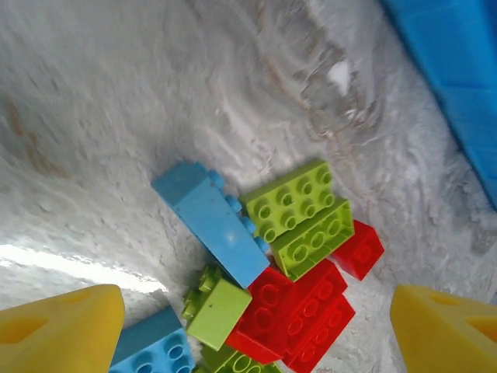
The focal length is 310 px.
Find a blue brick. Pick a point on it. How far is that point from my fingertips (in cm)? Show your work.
Where the fingertips would meet: pixel (256, 301), depth ~ 9.3 cm
Blue brick: pixel (213, 225), depth ~ 13.3 cm
Ahead = object depth - fingertip depth = 13.3 - 9.3 = 4.0 cm
Right of the fingertips ~ -1.8 cm
Down from the fingertips ~ -1.8 cm
Total distance = sqrt(ahead**2 + right**2 + down**2) = sqrt(4.0**2 + (-1.8)**2 + (-1.8)**2) = 4.7 cm
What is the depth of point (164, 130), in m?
0.141
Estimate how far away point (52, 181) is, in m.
0.122
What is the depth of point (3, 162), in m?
0.112
